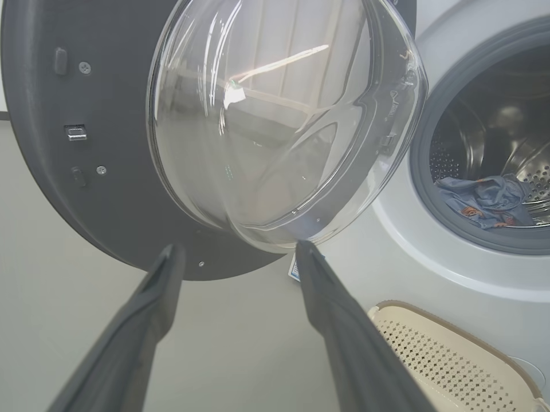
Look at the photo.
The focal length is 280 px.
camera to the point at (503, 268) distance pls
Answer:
The camera is 19.2 inches from the point at (503, 268).
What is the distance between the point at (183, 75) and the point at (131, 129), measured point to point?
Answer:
I get 2.0 inches.
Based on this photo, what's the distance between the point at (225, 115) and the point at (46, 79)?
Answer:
I'd say 4.3 inches.
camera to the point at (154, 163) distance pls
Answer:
Roughly 7.8 inches.
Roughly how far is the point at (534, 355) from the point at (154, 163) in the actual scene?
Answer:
Somewhere around 26.4 inches.
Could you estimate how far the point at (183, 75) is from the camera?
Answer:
Looks like 7.0 inches.
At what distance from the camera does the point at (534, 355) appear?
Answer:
Somewhere near 19.6 inches.
